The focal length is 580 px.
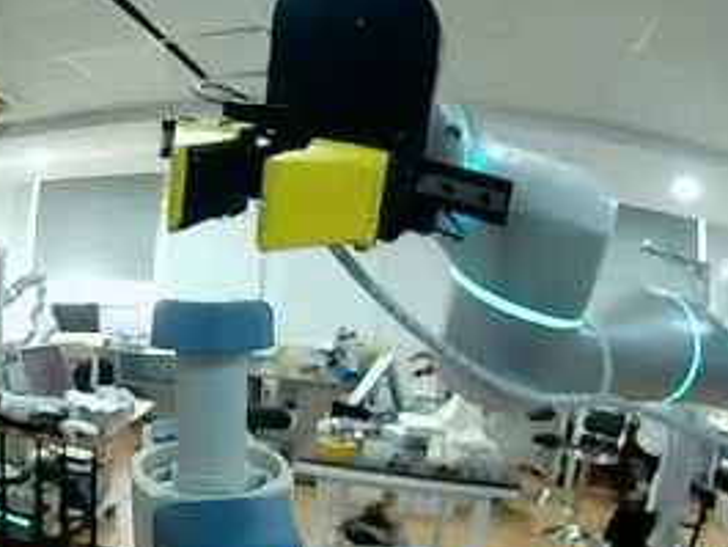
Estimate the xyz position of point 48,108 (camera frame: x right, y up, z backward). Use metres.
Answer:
(-2.232, 1.342, -3.791)

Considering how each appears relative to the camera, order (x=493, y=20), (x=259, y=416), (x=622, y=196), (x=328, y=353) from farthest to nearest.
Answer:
(x=622, y=196), (x=328, y=353), (x=259, y=416), (x=493, y=20)

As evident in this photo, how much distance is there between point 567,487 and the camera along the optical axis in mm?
4353

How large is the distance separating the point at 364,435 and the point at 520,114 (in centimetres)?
261.5

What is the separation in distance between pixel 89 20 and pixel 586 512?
4365mm

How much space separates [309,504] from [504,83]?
2.84 meters

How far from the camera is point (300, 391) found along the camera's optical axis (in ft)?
13.49

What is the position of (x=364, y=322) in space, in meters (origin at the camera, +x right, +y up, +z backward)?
(0.001, -0.447, -5.316)

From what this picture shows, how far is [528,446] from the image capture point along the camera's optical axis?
4.73m

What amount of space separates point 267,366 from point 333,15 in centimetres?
415.2

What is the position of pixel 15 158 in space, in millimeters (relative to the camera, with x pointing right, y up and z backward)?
(-3125, 1226, -4684)

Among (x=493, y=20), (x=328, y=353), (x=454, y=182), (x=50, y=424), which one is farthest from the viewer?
(x=328, y=353)

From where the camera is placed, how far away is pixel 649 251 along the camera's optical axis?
2.21 metres

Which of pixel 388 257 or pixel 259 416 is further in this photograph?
pixel 388 257

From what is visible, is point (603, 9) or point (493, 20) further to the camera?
point (493, 20)

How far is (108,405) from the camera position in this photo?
6.628 ft

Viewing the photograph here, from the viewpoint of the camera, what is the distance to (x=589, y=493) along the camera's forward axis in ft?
13.95

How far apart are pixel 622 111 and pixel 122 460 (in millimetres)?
4220

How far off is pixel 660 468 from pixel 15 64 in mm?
4081

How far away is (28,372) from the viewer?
1898 millimetres

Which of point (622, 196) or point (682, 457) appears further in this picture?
point (622, 196)

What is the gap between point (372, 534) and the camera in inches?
93.97

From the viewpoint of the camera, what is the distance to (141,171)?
565.5 cm
